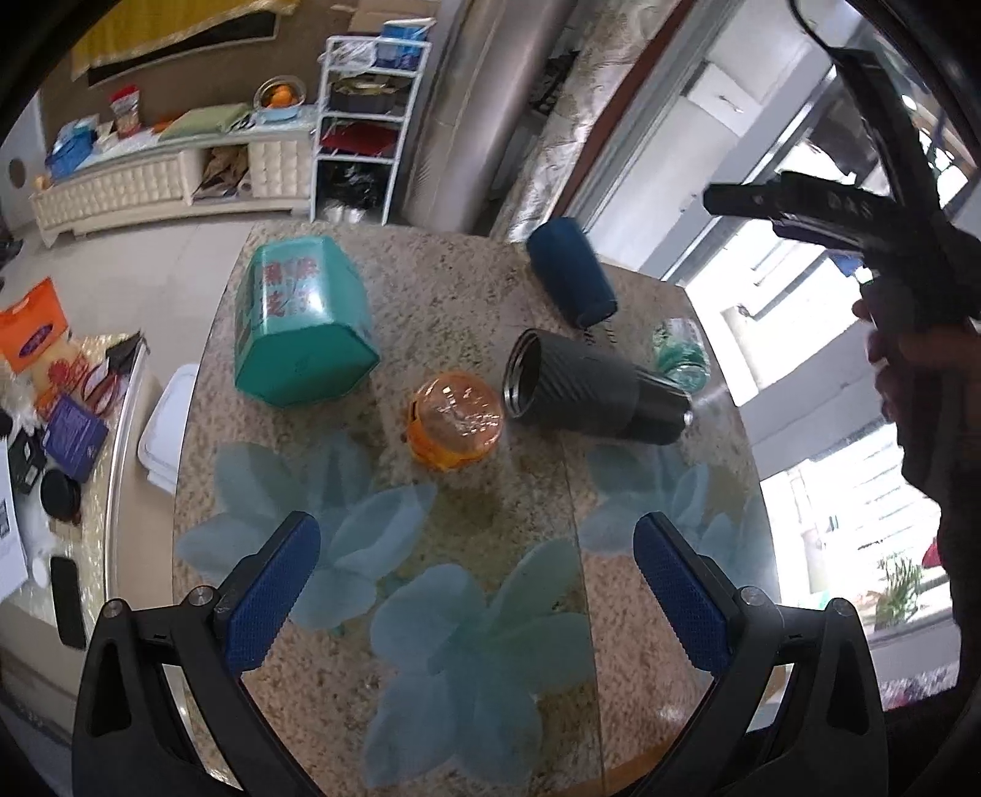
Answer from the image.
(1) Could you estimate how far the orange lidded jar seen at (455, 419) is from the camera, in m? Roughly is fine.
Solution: Approx. 0.25 m.
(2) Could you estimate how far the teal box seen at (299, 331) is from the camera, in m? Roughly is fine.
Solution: Approx. 0.20 m.
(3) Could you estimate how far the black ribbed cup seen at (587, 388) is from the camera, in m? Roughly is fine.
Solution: Approx. 0.28 m.
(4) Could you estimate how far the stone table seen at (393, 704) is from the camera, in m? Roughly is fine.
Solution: Approx. 0.20 m.
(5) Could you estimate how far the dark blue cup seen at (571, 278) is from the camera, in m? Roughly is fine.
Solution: Approx. 0.38 m.
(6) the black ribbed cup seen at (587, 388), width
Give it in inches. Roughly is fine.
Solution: Approx. 3 in.
